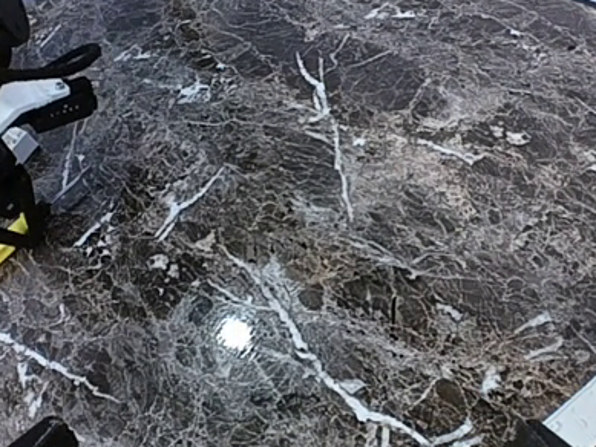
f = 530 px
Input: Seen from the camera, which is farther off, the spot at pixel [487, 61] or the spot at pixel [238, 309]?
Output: The spot at pixel [487, 61], I'd say.
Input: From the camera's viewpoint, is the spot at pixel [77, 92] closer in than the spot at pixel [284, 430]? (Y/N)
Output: N
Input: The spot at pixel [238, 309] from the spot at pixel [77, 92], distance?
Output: Somewhere around 19 cm.
